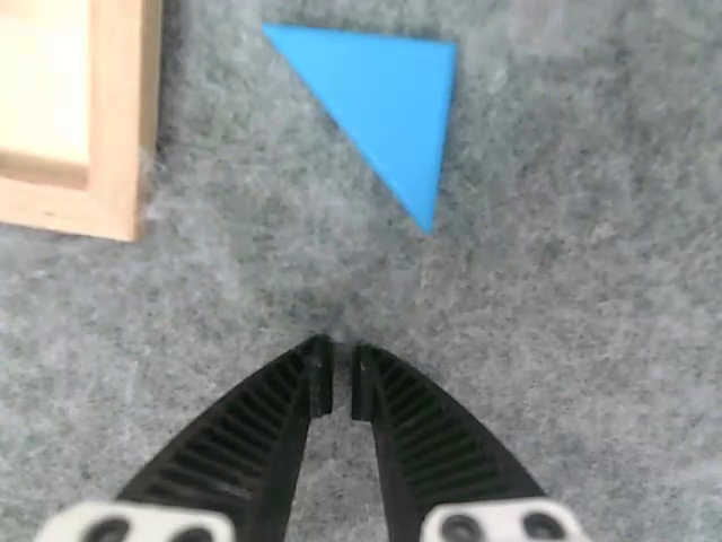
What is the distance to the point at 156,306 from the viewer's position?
0.370ft

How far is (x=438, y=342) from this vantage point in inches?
4.60

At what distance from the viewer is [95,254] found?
10.8cm

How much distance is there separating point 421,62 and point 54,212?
0.244 feet

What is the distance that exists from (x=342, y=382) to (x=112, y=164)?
6.6 centimetres

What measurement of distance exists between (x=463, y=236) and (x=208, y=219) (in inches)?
2.12

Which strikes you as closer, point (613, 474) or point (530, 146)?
point (530, 146)

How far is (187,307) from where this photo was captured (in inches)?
4.45

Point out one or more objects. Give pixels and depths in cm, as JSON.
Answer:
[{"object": "blue triangle", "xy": [380, 96], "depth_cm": 9.1}, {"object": "grey carpet", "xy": [564, 317], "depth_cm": 11.6}]

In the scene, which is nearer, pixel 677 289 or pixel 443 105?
pixel 443 105

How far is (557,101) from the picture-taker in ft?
0.328

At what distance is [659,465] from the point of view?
0.130 m

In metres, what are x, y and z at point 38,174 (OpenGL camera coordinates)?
(-0.063, 0.018, -0.097)

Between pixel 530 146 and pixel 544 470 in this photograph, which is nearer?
pixel 530 146

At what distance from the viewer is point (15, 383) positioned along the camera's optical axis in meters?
0.118

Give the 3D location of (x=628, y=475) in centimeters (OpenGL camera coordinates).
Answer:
(6.6, -5.2, -13.1)

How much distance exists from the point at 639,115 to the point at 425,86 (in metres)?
0.045

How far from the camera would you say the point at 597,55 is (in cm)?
9.7
